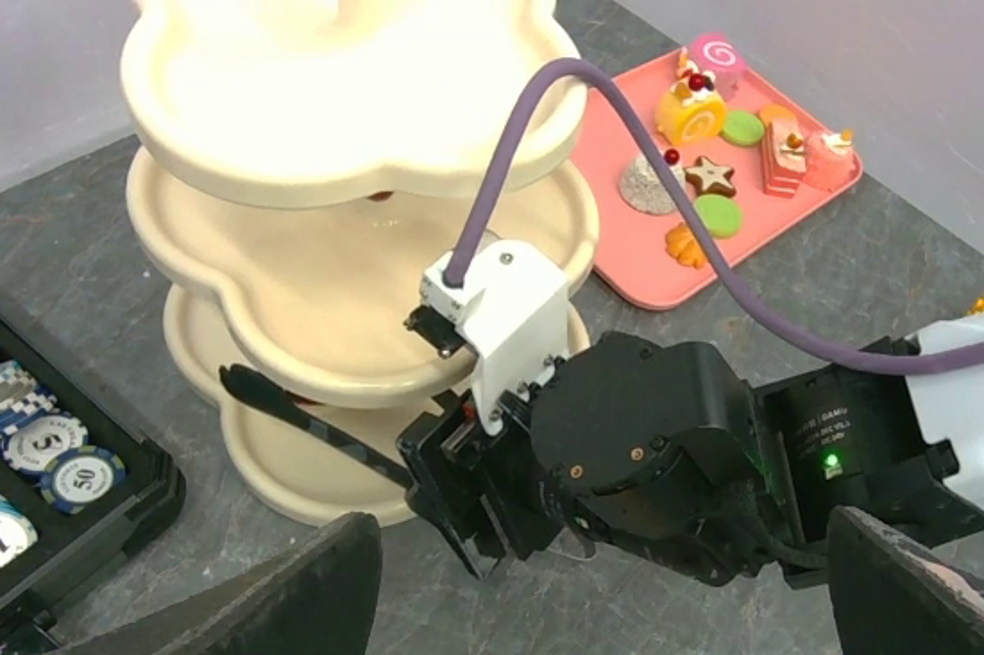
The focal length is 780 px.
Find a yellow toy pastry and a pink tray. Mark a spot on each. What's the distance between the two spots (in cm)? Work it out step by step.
Yellow toy pastry: at (689, 111), depth ≈ 67.0 cm
Pink tray: at (643, 272), depth ≈ 61.2 cm
Difference across the image ≈ 15.8 cm
Depth difference = 67.0 - 61.2 = 5.8 cm
Total distance = √(difference across the image² + depth difference²) = √(15.8² + 5.8²) = 16.8 cm
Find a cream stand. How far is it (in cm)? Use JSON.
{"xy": [310, 106], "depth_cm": 30.7}
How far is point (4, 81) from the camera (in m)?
0.528
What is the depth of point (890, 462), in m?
0.278
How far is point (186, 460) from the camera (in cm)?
47.0
